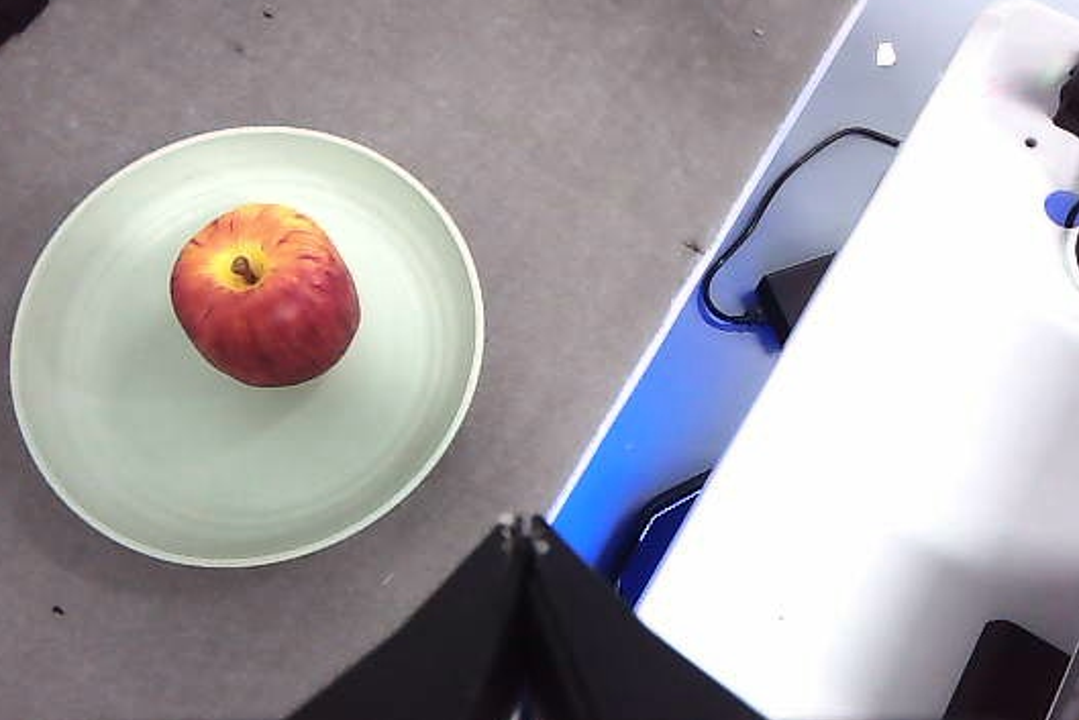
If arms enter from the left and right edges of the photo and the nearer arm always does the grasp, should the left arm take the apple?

yes

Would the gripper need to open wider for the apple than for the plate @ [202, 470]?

no

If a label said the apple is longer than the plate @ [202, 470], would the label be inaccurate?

yes

